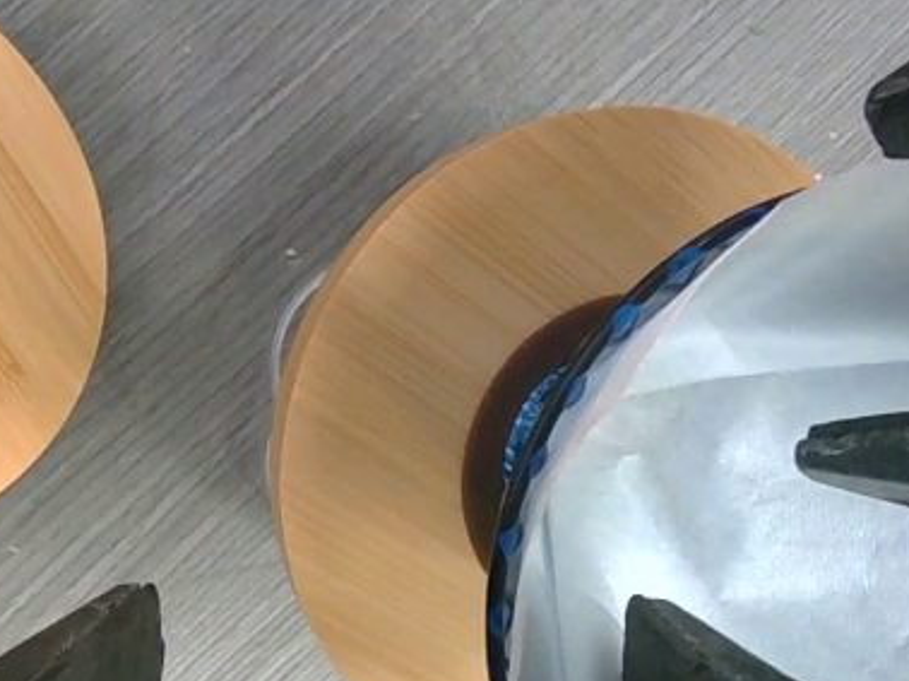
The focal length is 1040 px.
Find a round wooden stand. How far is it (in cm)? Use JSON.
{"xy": [551, 212], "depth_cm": 16.4}
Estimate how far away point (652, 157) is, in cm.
16.7
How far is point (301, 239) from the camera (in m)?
0.248
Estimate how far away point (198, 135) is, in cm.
23.6
